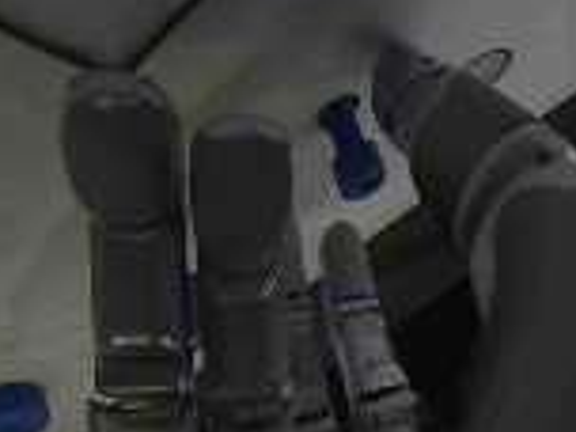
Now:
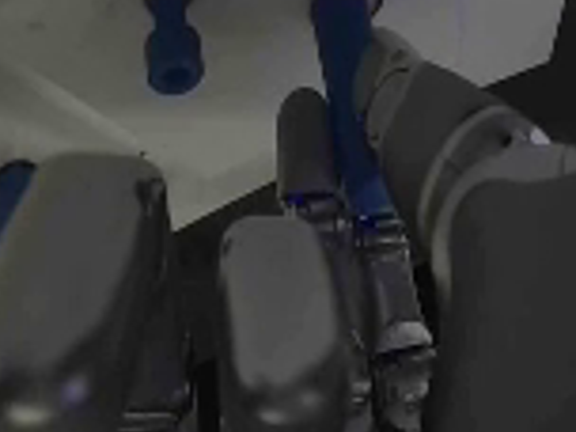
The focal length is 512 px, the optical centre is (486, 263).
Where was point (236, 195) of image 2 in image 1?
[369, 236]
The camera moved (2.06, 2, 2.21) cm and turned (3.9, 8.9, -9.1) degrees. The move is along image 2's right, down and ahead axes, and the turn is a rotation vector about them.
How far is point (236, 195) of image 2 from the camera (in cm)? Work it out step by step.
Same point in image 1: (369, 236)
Lens distortion: too large to triangulate
Depth: about 23.0 cm
